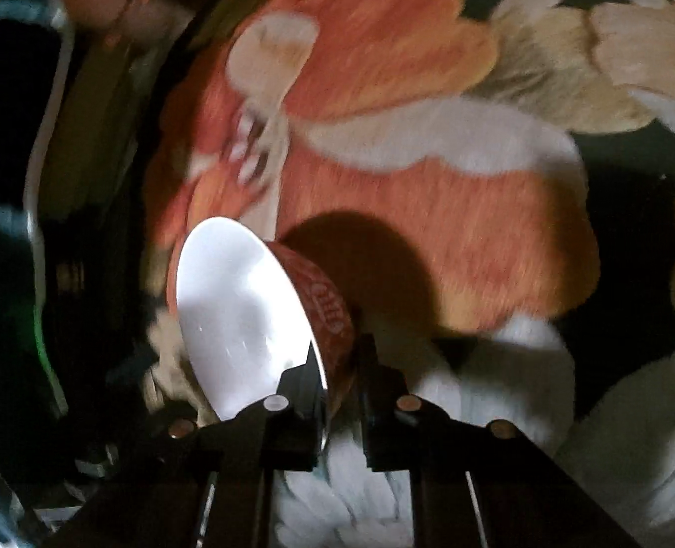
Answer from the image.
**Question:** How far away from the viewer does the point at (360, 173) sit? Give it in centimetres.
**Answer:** 14.7 cm from the camera.

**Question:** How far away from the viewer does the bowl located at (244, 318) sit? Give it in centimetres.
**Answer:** 15.9 cm from the camera.

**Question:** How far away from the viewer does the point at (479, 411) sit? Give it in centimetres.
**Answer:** 11.8 cm from the camera.

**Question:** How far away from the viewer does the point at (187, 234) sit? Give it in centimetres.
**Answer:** 23.6 cm from the camera.

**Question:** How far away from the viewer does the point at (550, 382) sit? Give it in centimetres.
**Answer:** 10.1 cm from the camera.

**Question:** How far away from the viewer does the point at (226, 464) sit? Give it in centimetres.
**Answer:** 5.6 cm from the camera.

